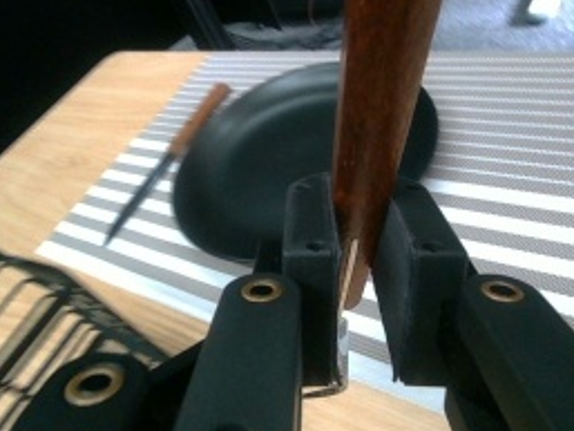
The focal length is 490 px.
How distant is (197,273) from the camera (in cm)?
36.5

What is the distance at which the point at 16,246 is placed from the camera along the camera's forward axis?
1.545 ft

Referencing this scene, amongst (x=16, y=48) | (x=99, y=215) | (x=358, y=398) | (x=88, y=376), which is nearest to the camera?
(x=88, y=376)

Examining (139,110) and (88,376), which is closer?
(88,376)

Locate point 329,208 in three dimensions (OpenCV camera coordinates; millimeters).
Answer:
(8, -1, 90)

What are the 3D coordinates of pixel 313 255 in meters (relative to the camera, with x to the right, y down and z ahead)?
(0.004, 0.006, 0.075)

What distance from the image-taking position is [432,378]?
0.272 feet

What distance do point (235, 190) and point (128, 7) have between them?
1.283 meters

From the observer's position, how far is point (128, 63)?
2.160 ft

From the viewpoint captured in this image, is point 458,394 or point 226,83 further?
point 226,83

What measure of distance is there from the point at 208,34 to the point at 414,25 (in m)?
1.663

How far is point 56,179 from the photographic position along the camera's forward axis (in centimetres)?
52.6

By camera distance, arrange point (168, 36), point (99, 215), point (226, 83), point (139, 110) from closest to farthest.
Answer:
1. point (99, 215)
2. point (226, 83)
3. point (139, 110)
4. point (168, 36)

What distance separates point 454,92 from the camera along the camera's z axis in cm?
38.7

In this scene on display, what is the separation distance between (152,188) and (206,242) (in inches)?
5.22

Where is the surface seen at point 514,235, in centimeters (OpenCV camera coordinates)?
(13.8, 1.2, 28.9)

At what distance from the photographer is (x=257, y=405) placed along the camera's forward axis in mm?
52

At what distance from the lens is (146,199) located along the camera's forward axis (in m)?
0.445

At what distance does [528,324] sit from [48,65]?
1428 mm

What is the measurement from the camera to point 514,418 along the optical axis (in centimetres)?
5.4

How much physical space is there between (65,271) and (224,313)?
1.310 ft

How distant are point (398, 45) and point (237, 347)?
0.043 m

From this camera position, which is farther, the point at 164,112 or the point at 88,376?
the point at 164,112
